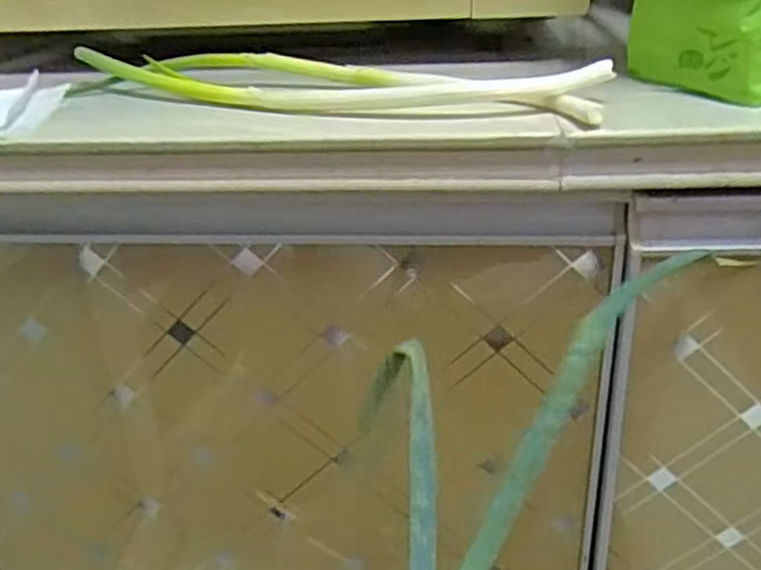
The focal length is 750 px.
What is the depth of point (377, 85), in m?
0.449
